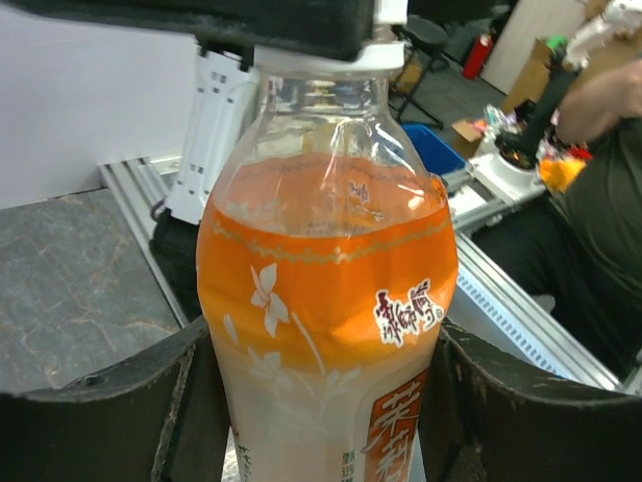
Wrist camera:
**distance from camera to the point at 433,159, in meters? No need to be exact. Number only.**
1.81

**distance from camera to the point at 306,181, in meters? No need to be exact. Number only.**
0.09

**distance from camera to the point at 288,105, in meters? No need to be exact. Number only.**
0.09

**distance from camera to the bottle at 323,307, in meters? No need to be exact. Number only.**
0.08

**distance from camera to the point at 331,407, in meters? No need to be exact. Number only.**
0.09

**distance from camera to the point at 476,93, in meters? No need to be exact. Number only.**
3.53

